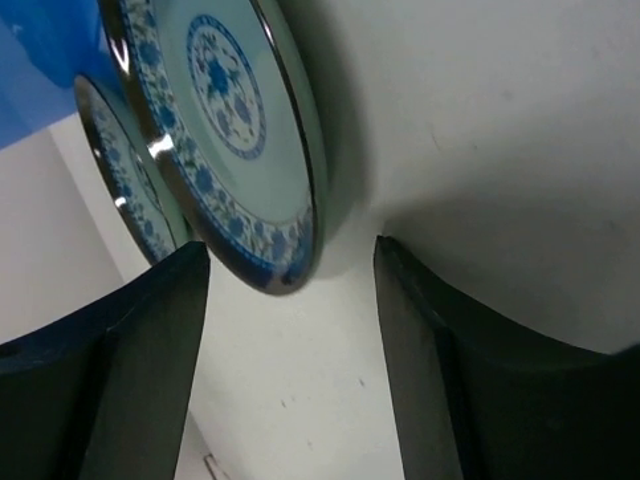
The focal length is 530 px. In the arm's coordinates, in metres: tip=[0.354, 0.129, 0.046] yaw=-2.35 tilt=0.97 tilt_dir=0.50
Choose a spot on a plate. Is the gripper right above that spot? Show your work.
Plate: at (199, 39)
Where the gripper would land: (310, 239)
Gap right in the image ≈ -0.079 m
Gap up in the image ≈ 0.034 m
Image right, in the arm's axes = (cos(yaw), sin(yaw)) = (cos(-2.35), sin(-2.35)) = (-0.703, -0.711)
Image up, in the arm's axes = (-sin(yaw), cos(yaw)) = (0.711, -0.703)
Move = gap right × image right + gap up × image up = -0.079 × (-0.703, -0.711) + 0.034 × (0.711, -0.703) = (0.080, 0.032) m
Goal = tip + move = (0.354, 0.129) + (0.080, 0.032) = (0.434, 0.161) m
Length of the move = √(0.080² + 0.032²) = 0.086 m
Lined up (within 0.02 m)? 0.086 ≥ 0.02, so no
